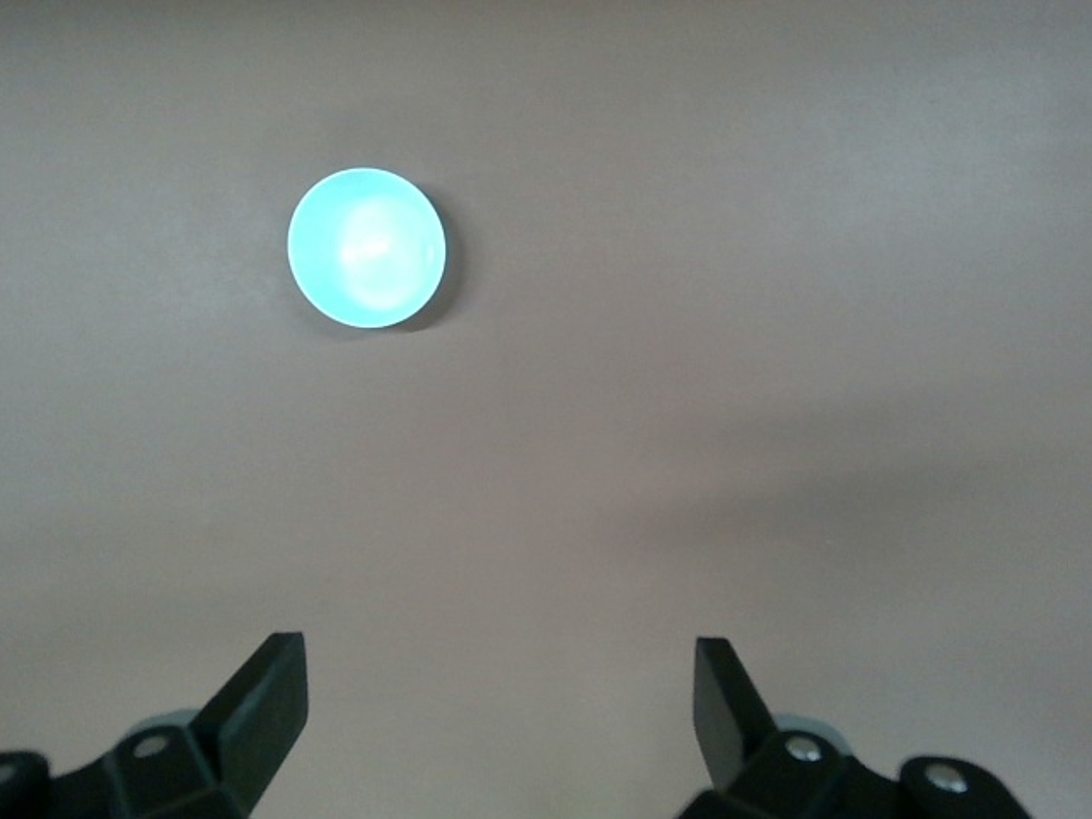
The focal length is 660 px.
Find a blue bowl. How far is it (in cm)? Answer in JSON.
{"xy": [365, 231], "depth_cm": 54.0}
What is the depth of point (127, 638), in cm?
59.9
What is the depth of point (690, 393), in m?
0.578
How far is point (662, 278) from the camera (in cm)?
56.1
